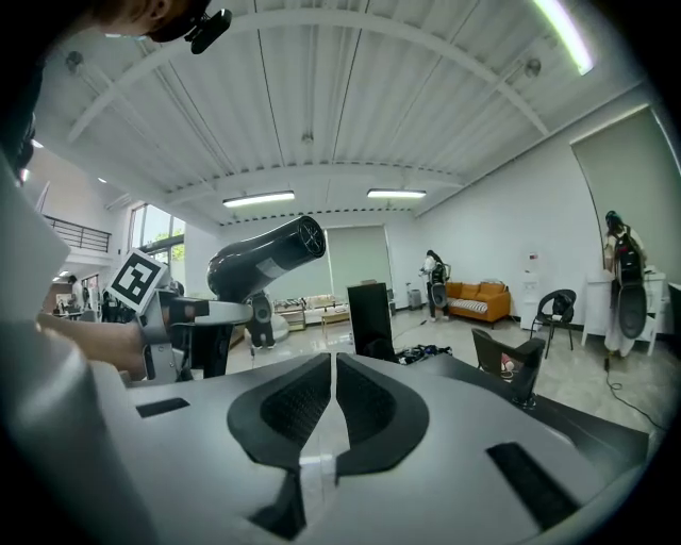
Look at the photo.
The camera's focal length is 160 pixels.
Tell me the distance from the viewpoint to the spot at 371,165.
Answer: 7 feet
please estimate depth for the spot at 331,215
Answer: 14 feet
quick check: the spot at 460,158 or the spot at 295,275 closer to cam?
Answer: the spot at 460,158
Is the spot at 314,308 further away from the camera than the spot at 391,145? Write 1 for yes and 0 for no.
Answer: 1
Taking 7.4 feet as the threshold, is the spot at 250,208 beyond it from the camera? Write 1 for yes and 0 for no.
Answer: 1
